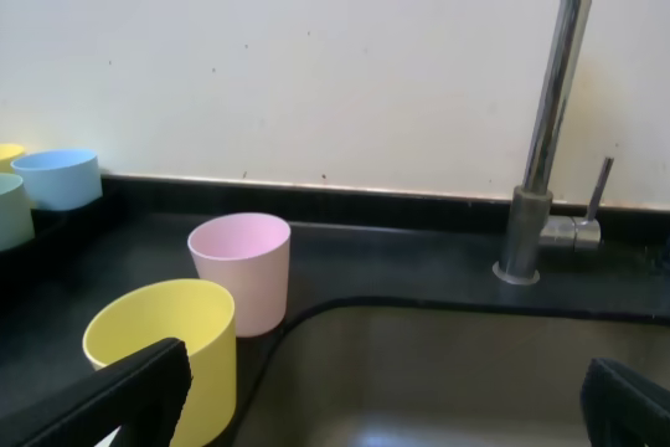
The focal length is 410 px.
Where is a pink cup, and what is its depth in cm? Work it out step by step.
Location: (240, 243)
Edge pixels: (239, 214), (239, 335)
Size in pixels = 335 - 214 = 121 px
Actual size ≈ 9.9 cm
Distance from the camera = focal length * actual size / size in pixels = 410 * 9.9 / 121 = 33.5 cm
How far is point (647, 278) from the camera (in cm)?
43.5
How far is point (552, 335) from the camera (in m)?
0.39
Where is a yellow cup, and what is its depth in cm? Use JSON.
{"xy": [181, 308], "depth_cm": 26.4}
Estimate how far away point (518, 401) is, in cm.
43.3
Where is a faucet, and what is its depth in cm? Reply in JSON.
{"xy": [537, 229], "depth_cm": 39.4}
